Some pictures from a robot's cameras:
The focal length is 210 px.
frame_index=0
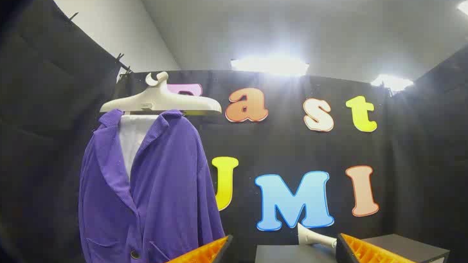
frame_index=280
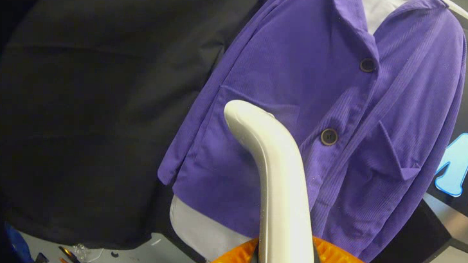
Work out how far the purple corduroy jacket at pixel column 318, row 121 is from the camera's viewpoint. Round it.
Approximately 25 centimetres.
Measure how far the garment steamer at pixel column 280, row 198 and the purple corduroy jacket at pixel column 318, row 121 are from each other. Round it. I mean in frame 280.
Approximately 16 centimetres.
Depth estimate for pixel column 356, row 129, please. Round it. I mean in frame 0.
Approximately 104 centimetres.
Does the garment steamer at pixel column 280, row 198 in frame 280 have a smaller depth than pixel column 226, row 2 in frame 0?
Yes.
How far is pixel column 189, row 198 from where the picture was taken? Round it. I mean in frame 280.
Approximately 32 centimetres.
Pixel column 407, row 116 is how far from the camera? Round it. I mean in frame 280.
Approximately 20 centimetres.
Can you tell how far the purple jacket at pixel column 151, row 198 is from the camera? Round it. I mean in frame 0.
Approximately 41 centimetres.
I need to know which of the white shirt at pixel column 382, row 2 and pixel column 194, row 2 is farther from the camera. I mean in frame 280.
Pixel column 194, row 2.
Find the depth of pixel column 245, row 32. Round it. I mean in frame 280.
Approximately 32 centimetres.
